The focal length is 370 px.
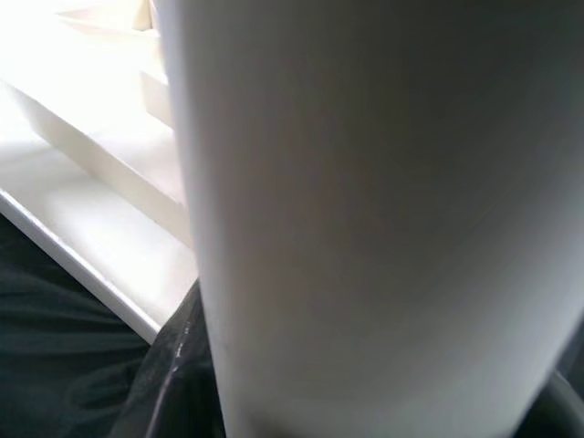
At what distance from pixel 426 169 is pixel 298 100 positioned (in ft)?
0.062

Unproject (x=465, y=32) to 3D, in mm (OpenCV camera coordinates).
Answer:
(20, -21, 42)

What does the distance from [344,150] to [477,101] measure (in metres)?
0.017

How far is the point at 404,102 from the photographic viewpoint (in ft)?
0.148

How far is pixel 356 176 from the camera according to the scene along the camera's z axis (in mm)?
50

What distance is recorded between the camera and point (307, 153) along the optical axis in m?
0.051

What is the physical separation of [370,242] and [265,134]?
21mm

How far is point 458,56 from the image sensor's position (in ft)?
0.140

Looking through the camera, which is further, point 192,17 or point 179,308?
point 179,308

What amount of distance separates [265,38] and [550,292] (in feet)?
0.181

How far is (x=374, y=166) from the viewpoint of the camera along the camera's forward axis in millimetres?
49

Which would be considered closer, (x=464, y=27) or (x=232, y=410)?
(x=464, y=27)

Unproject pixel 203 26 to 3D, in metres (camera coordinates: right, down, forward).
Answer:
(-0.012, -0.026, 0.051)

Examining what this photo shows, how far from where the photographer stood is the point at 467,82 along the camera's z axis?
44 mm

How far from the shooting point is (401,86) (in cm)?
4.5

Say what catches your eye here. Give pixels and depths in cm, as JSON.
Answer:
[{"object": "leg", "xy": [366, 183], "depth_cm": 5.0}]

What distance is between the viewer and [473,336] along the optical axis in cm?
5.9
